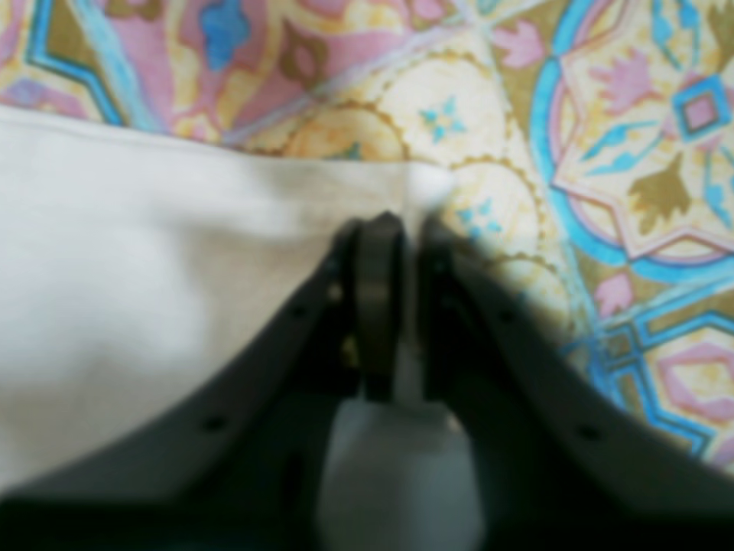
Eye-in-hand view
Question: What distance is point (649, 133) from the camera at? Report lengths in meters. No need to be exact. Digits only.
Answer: 0.10

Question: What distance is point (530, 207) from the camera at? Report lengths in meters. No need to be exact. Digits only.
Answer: 0.11

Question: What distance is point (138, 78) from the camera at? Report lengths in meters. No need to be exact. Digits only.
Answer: 0.12

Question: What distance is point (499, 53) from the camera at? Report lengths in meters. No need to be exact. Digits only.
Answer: 0.11

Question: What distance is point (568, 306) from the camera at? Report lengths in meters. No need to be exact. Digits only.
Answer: 0.12

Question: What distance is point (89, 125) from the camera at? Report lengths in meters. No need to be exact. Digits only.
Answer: 0.12

